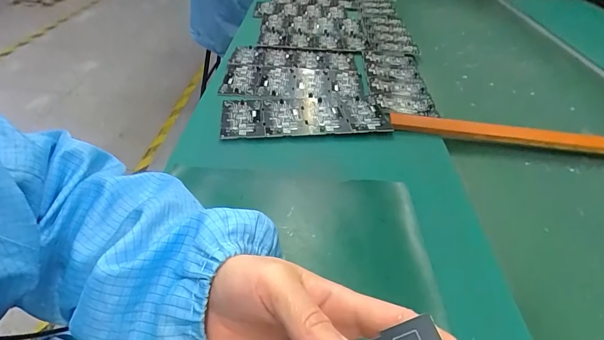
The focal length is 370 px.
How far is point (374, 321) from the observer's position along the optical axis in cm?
17.9

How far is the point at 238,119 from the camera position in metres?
0.494

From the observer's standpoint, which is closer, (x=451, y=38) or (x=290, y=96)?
(x=290, y=96)

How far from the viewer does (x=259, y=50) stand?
0.715 m

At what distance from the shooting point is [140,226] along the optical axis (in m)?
0.228

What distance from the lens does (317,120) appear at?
0.497 meters

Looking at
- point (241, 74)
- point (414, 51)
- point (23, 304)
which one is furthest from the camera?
point (414, 51)

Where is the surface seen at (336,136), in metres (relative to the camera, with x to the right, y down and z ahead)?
(0.045, -0.044, 0.477)

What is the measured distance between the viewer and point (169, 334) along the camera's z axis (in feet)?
0.635

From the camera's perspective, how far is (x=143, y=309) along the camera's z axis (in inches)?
8.42

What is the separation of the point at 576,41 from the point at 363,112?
860 millimetres

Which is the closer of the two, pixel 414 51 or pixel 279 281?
pixel 279 281

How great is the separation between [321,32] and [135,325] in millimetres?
708

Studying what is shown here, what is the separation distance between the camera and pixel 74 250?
0.247 m

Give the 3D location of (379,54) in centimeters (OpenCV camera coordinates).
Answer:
(14.8, -22.1, 69.7)

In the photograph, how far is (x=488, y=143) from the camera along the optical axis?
500 millimetres

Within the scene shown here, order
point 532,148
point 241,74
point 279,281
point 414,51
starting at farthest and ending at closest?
point 414,51 → point 241,74 → point 532,148 → point 279,281

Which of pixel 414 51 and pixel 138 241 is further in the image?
pixel 414 51

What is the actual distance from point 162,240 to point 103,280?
3.6 centimetres

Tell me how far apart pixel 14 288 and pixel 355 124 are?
1.274 feet

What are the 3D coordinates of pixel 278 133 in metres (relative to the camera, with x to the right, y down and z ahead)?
(-0.031, -0.047, 0.472)

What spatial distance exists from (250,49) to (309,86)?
191 millimetres

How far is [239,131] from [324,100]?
0.482ft
